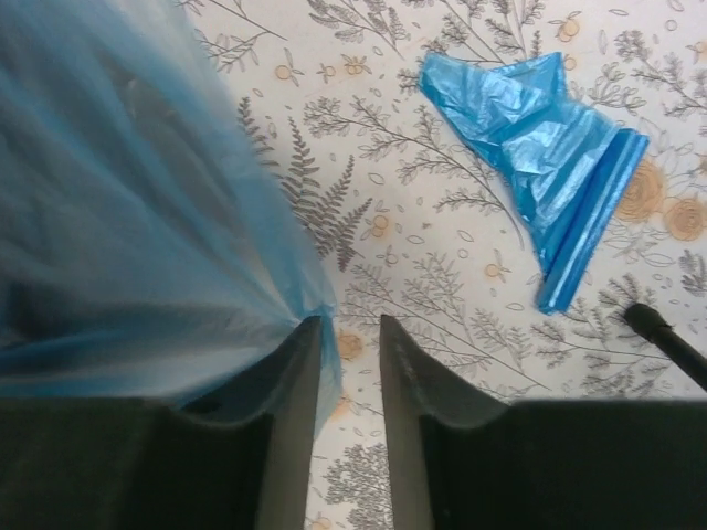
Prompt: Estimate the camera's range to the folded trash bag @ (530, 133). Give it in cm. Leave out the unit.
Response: 25.4

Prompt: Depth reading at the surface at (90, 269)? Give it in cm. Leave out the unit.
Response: 25.5

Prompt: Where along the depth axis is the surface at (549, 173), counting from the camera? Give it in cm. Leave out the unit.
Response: 25.7

